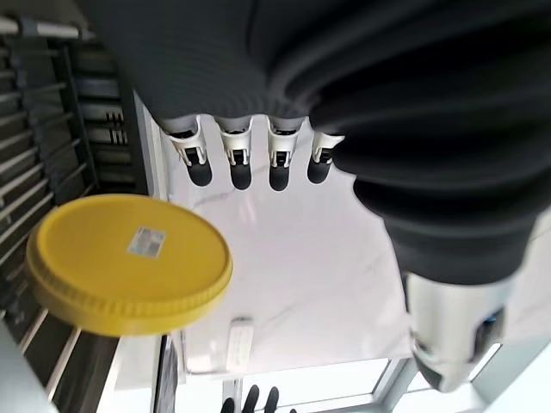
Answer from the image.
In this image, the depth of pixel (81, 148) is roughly thirty-two centimetres.
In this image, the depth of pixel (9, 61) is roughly twenty centimetres.
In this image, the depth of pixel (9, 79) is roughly twenty centimetres.
